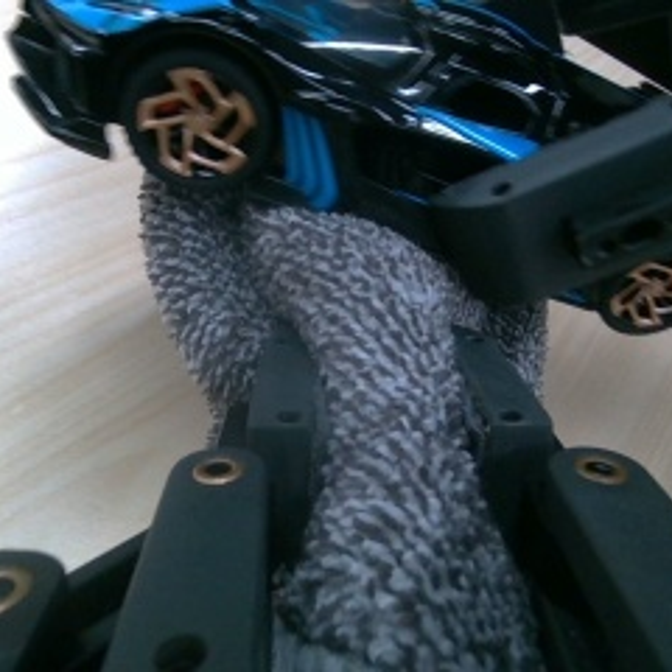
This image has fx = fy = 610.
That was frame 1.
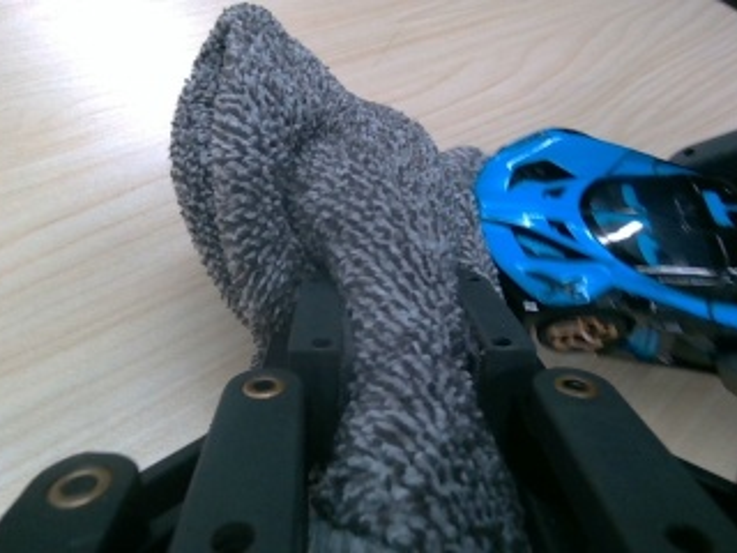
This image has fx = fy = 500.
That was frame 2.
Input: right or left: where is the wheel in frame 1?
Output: Left
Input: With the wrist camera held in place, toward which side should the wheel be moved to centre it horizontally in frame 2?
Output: Left
